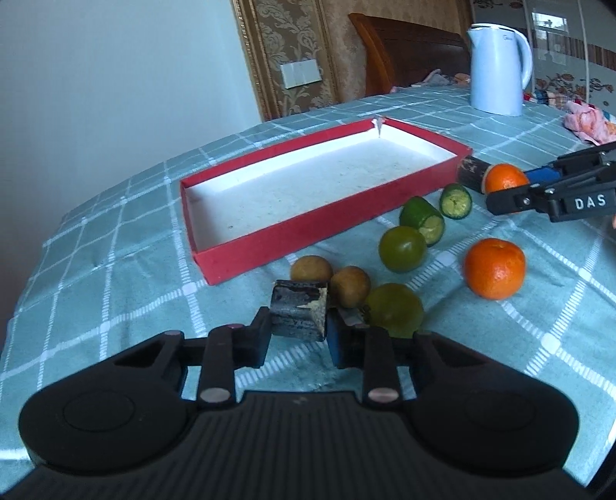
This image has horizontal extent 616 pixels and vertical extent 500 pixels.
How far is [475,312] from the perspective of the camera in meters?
0.154

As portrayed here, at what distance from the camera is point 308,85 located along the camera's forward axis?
0.947 meters

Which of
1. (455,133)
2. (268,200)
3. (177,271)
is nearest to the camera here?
(177,271)

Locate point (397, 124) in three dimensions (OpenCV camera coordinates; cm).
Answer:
(15.0, -18.0, 39.3)

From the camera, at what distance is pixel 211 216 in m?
0.314

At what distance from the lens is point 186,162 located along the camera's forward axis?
0.542 metres

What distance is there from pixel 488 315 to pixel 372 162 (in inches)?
10.27

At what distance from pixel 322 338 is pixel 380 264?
9.4 centimetres

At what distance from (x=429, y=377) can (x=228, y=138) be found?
65.2 centimetres

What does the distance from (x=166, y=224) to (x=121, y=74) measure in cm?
61.7

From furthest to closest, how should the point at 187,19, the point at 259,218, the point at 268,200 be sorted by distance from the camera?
the point at 187,19
the point at 268,200
the point at 259,218

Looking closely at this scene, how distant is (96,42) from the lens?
493 millimetres

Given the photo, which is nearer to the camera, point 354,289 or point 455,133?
point 354,289

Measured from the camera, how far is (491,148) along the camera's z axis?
355 mm

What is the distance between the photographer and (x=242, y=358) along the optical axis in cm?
9.8

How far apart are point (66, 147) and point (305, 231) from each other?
2.527 feet

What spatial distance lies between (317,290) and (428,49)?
1.916m

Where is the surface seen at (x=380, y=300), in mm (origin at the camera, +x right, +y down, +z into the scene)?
(44, 31, 148)

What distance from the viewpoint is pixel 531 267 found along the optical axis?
0.167 metres

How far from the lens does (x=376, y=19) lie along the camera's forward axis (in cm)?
107.3

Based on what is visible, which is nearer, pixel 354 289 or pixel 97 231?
pixel 354 289

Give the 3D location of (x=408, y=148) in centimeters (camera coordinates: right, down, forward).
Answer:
(15.8, -13.7, 38.0)
